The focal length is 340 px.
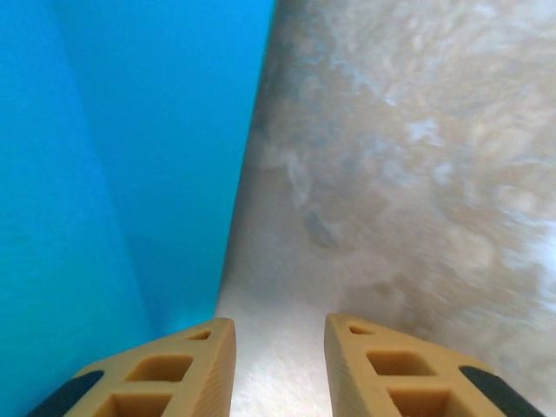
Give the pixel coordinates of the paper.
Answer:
[96,174]

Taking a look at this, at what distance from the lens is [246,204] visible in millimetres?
101

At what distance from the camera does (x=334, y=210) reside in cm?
8.7

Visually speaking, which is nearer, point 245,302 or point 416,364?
point 416,364

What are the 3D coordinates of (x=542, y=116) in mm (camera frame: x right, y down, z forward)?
(49, -16, 61)

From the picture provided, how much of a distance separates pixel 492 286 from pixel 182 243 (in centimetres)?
7.8

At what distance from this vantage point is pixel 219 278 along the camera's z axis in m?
0.11

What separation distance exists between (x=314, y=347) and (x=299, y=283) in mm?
21

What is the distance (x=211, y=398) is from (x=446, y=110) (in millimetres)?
74

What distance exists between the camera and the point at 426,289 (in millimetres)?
80

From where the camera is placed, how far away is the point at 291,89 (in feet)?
0.28

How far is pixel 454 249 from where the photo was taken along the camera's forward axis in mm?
75

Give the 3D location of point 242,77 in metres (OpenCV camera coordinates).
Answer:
(-0.007, -0.030, 0.080)

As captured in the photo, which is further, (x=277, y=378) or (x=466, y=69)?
(x=277, y=378)

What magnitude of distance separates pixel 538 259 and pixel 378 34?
0.06 m

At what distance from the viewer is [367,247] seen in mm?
85

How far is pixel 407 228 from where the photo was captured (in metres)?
0.08

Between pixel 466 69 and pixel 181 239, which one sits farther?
pixel 181 239
